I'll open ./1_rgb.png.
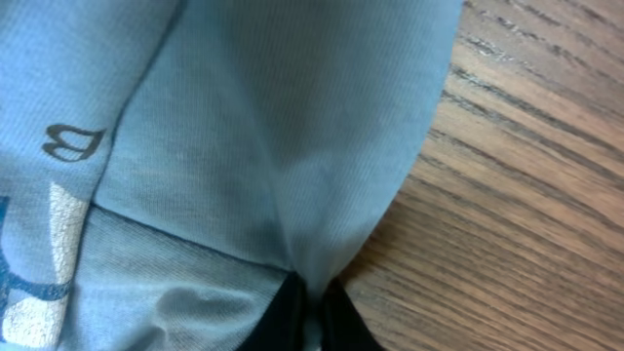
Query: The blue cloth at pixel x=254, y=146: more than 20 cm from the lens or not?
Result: No
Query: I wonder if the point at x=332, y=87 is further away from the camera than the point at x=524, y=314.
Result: No
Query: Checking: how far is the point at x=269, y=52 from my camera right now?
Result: Depth: 7.1 cm.
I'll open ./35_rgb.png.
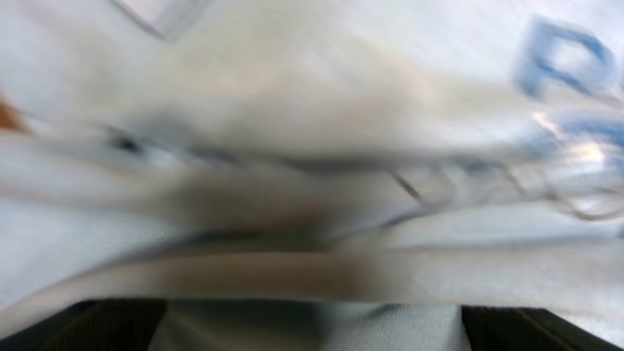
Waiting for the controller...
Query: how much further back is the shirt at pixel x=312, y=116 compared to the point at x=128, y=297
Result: About 2.6 cm.
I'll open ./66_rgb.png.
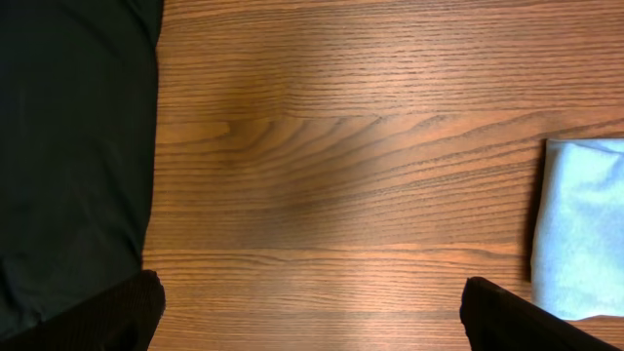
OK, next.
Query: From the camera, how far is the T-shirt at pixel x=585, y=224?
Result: I'd estimate 27.3 cm.
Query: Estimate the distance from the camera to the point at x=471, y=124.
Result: 27.1 cm from the camera.
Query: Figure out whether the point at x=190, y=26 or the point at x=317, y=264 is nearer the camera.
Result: It's the point at x=190, y=26.
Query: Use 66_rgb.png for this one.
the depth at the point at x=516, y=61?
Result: I'd say 25.7 cm.
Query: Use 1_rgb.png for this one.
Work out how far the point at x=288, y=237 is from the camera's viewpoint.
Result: Its depth is about 8.9 cm.
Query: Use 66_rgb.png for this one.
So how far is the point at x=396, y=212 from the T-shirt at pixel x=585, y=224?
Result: Close to 16.2 cm.
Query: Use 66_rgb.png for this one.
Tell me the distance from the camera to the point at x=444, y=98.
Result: Roughly 26.7 cm from the viewpoint.
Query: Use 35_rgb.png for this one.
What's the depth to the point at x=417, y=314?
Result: Roughly 9.4 cm from the viewpoint.
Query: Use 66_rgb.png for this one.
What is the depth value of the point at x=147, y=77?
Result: About 26.9 cm.
